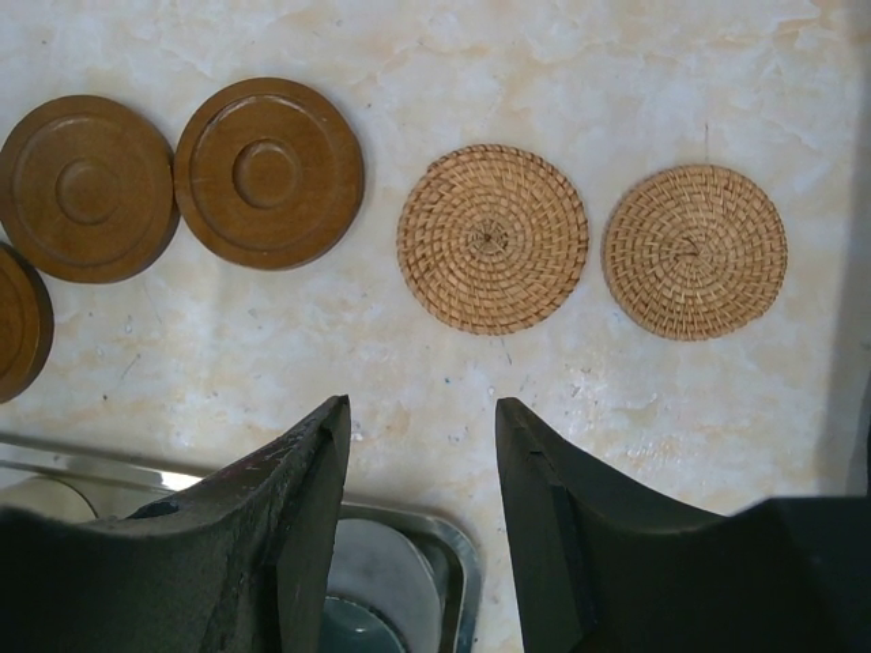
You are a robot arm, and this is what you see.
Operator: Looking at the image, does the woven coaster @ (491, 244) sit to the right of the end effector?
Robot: Yes.
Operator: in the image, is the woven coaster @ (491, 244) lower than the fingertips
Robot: No.
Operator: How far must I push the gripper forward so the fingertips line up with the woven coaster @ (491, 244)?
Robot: 0.150m from the fingertips.
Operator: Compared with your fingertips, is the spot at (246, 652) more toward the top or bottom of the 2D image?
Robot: The spot at (246, 652) is closer to the bottom edge than the fingertips.
